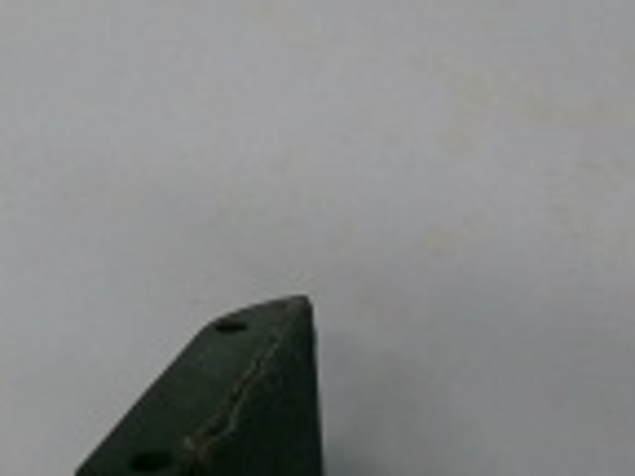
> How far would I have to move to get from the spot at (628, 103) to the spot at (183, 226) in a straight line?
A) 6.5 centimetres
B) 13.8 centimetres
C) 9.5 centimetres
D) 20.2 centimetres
A
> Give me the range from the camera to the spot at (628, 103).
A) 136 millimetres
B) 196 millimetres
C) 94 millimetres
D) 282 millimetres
A
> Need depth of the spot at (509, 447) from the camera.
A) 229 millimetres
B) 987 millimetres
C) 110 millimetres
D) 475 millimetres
C
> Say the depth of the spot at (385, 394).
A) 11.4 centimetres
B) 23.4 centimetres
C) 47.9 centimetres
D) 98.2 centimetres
A
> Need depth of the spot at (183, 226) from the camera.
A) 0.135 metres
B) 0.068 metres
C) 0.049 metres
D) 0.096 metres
A
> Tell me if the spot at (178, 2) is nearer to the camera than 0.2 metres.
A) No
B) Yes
B
